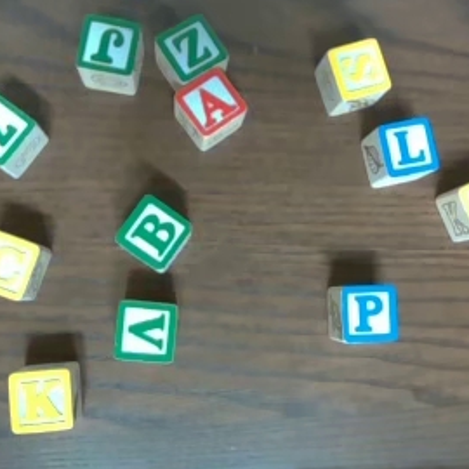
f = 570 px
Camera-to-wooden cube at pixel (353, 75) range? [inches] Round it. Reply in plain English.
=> It's about 12 inches away.
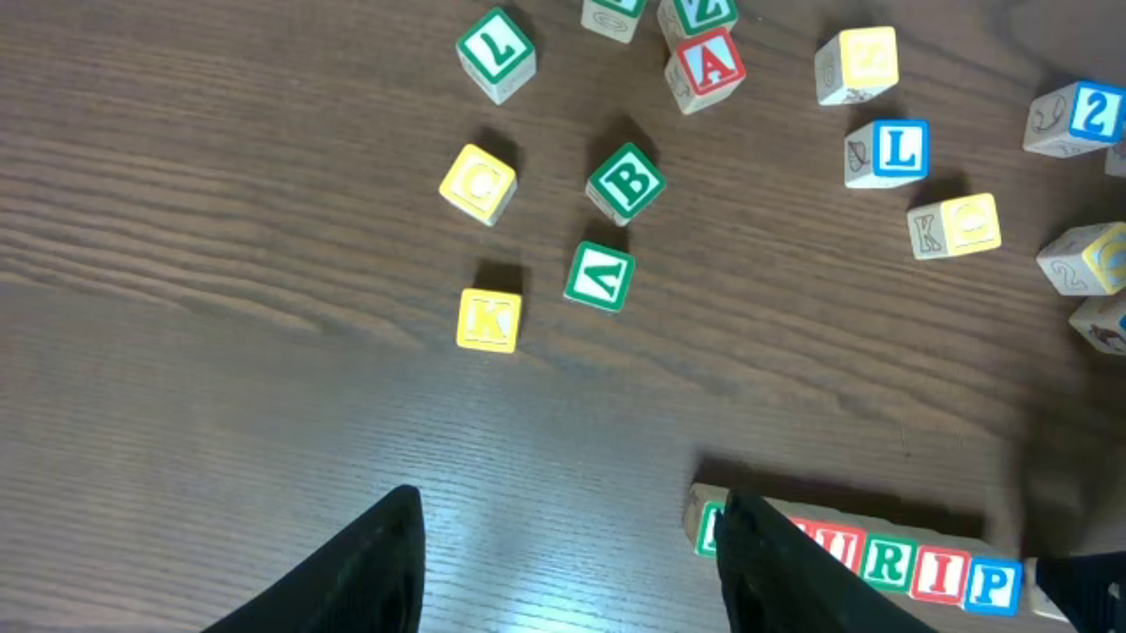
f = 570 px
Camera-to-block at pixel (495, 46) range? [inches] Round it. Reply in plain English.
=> It's about 11 inches away.
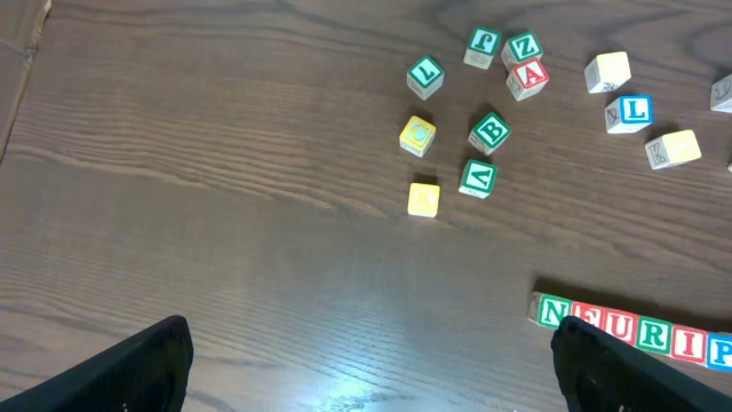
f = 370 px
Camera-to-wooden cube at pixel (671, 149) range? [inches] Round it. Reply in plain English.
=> It's about 14 inches away.
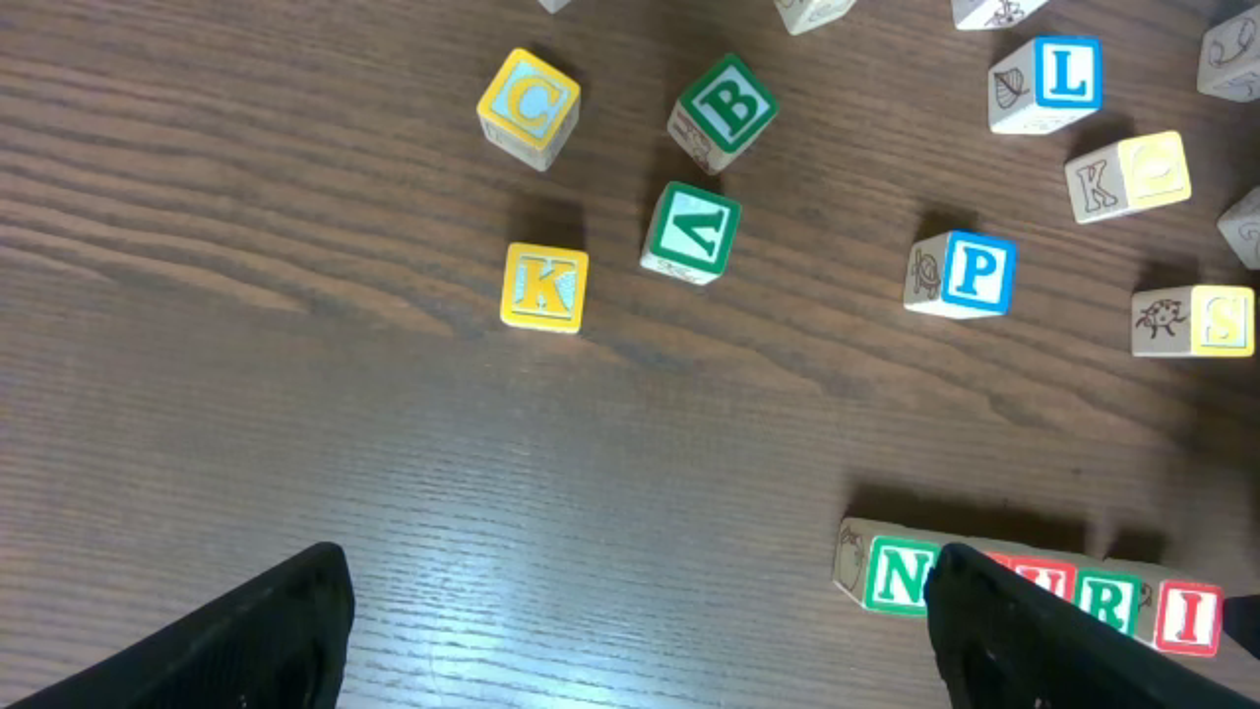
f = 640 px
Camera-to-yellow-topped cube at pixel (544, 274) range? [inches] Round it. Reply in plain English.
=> It's about 9 inches away.
